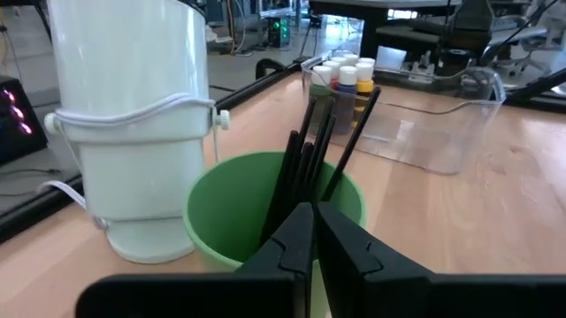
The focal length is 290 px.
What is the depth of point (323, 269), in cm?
9.5
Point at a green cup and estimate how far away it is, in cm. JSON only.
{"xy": [225, 213], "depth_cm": 17.2}
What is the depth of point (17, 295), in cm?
22.0
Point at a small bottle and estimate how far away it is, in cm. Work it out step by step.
Position in the image: (347, 89)
Endpoints: (342, 134), (348, 66)
Apparent size = √((348 - 342)² + (134 - 66)²) = 68 px
Actual size ≈ 9.8 cm
Distance = focal length × actual size / apparent size = 290 × 9.8 / 68 = 41.8 cm
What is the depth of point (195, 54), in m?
0.207
